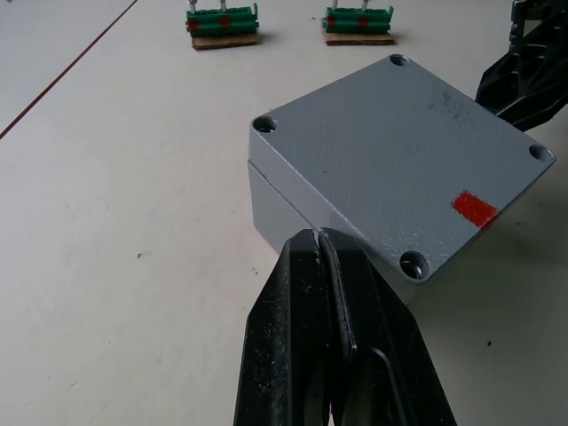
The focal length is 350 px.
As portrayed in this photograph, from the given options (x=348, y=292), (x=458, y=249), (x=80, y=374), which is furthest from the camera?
(x=80, y=374)

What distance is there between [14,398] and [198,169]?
11.1cm

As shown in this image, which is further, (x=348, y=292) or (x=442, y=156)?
(x=442, y=156)

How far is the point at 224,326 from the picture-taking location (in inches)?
5.10

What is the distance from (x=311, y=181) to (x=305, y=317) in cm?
4.8

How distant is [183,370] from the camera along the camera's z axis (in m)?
0.120

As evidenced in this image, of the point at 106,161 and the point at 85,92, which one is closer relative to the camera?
the point at 106,161

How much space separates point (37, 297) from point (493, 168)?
0.169 metres

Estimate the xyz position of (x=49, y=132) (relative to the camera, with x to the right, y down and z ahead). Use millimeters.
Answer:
(-123, -42, 180)

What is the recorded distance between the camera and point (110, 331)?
0.127 meters

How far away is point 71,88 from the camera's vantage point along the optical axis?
201 millimetres

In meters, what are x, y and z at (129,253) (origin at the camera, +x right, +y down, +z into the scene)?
(-0.065, 0.017, 0.145)

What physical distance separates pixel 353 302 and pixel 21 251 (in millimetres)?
144

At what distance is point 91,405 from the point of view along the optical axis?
0.113m

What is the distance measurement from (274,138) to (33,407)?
11.6cm

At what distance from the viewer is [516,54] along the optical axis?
15.4 cm

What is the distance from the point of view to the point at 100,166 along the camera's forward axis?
0.170m

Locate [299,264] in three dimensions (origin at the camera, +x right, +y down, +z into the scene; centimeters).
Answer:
(0.3, 1.1, 7.7)

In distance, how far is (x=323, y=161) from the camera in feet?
0.349

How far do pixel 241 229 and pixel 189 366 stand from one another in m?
0.058

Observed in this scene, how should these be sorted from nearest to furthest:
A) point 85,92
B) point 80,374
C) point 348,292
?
1. point 348,292
2. point 80,374
3. point 85,92

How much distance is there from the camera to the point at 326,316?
2.46 inches

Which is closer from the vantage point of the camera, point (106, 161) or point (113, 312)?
point (113, 312)
